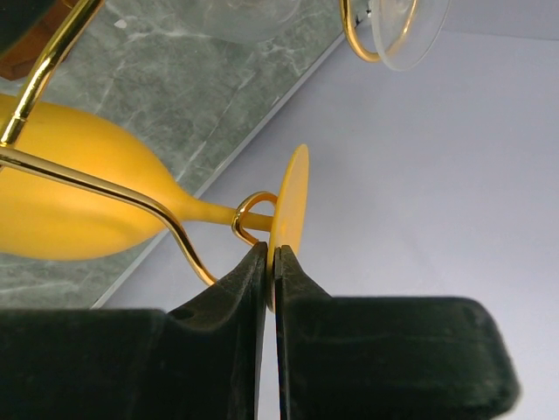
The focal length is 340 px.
Query: What is the depth value of point (48,174)?
Result: about 92 mm
Query: Next, the distance between point (411,121) and point (48,174).
Result: about 435 mm
Query: In this picture, how far from the camera is point (521,63)?
Result: about 431 mm
Query: Tell me how far it is between point (398,122) and point (521,63).
Result: about 167 mm
Query: From the camera's point of view, which is nearer: point (510,115) or point (439,336)?
Result: point (439,336)
Query: Range to point (398,122)?
Result: about 453 mm
